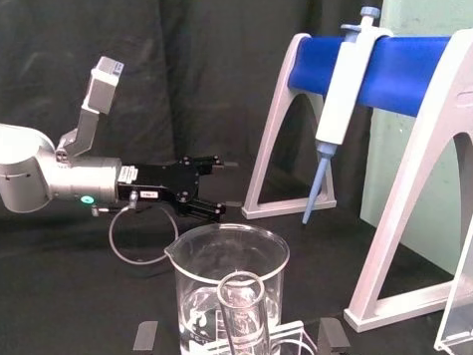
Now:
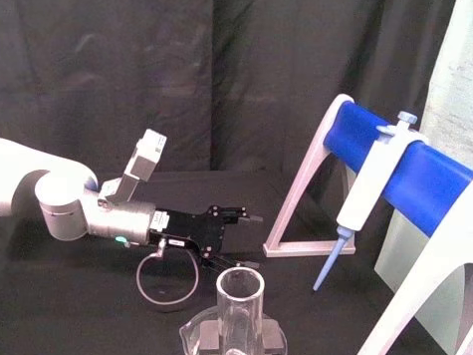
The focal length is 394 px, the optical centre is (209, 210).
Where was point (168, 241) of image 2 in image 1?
[140, 194]
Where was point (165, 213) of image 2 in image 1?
[133, 167]
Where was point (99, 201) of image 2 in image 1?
[57, 156]
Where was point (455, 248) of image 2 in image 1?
[445, 114]
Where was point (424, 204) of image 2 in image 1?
[403, 90]
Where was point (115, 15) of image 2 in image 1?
[57, 3]
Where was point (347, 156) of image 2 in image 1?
[313, 85]
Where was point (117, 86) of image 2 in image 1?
[67, 78]
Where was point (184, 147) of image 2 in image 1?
[146, 139]
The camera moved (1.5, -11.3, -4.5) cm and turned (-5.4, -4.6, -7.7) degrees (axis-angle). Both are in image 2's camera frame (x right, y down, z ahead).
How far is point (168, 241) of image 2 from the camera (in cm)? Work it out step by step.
Same point in image 1: (140, 194)
Lens distortion: small
Corrected for the turn = (140, 194) rotated by (5.4, 4.6, 7.7) degrees = (177, 150)
Shift in y = 150 - 241 = -91 px
Pixels from centre = 150 - 210 = -60 px
Depth = (focal length * move down - pixels from centre * move ahead) / shift = (394 * (-11.3) - (-60) * (-4.5)) / (-91) = (-4452.2 - 270) / (-91) = -4722.2 / (-91) = 51.9 cm
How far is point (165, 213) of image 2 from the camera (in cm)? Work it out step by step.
Same point in image 1: (133, 167)
Lens distortion: small
Corrected for the turn = (133, 167) rotated by (5.4, 4.6, 7.7) degrees = (173, 122)
Shift in y = 122 - 213 = -91 px
Pixels from centre = 122 - 210 = -88 px
Depth = (focal length * move down - pixels from centre * move ahead) / shift = (394 * (-11.3) - (-88) * (-4.5)) / (-91) = (-4452.2 - 396) / (-91) = -4848.2 / (-91) = 53.3 cm
